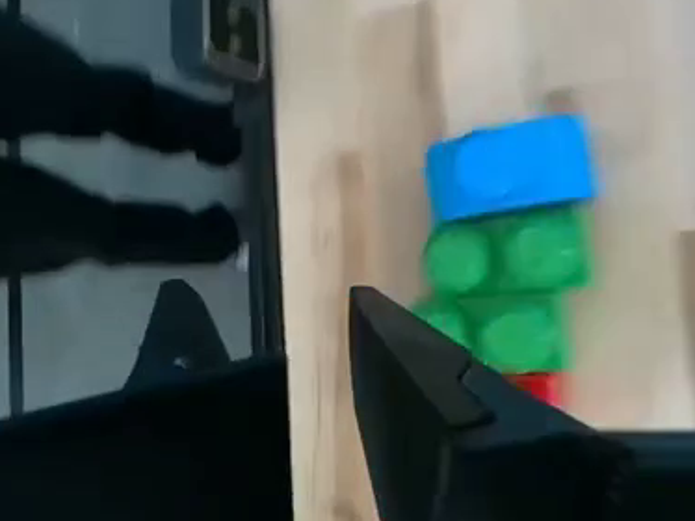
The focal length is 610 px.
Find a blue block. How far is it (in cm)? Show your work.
Position in the image: (511, 170)
Opposite edges: (425, 181), (592, 153)
Size in pixels = √((592 − 425)² + (181 − 153)²) = 169 px
Real size ≈ 6.2 cm
Distance from the camera = focal length × real size / size in pixels = 610 × 6.2 / 169 = 22.4 cm
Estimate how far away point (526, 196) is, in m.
0.23
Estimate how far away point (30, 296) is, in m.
1.84
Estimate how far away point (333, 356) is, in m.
0.31
